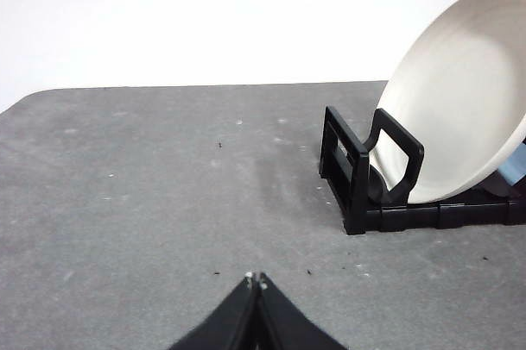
Exercise: find the lateral displacement from the fingertips to the plate seen at [455, 90].
a. 18.7 cm right
b. 18.7 cm left
a.

Give the vertical distance between the gripper's pointing direction and the plate seen at [455, 90] in the hand-mounted camera view.
a. 4.5 cm up
b. 4.5 cm down
a.

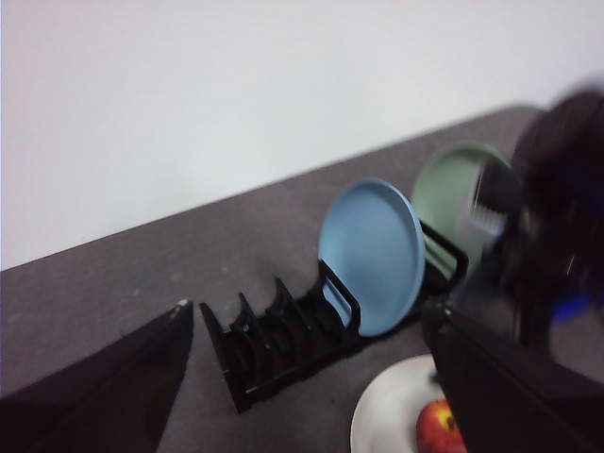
Exercise: find the lateral displacement from the fingertips to the plate seen at [372, 238].
a. 8.4 cm right
b. 8.4 cm left
a.

Give the vertical distance between the gripper's pointing direction and the apple in the hand-mounted camera view.
a. 24.3 cm down
b. 24.3 cm up
a.

